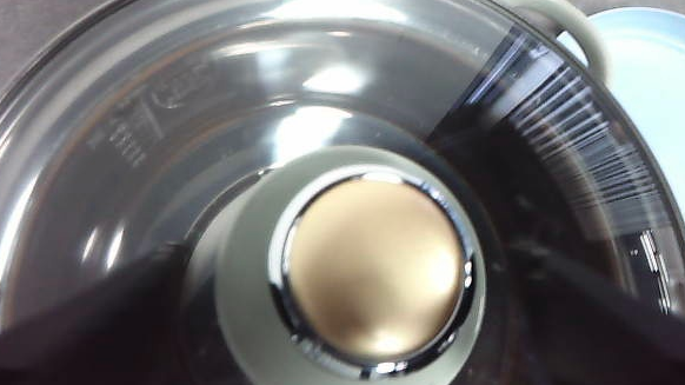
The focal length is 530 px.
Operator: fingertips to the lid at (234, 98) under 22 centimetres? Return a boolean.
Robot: true
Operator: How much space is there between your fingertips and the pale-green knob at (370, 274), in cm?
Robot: 3.1 centimetres
